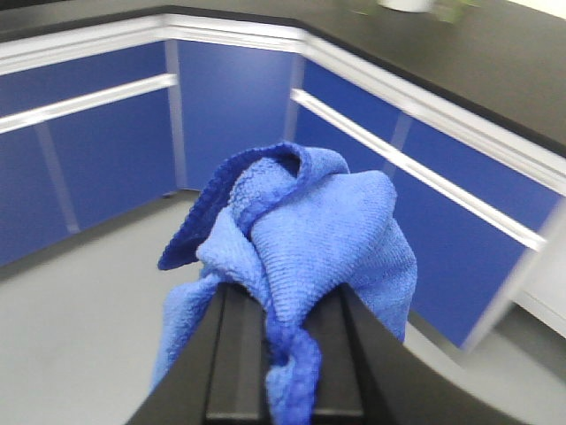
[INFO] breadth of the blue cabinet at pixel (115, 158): 0.339 m
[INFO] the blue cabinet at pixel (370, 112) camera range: 1.147 m
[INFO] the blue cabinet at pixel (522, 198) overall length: 0.345 m
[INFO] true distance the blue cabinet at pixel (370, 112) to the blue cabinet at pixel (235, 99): 0.432 m
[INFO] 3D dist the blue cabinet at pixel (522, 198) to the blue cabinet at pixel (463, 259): 0.234 m
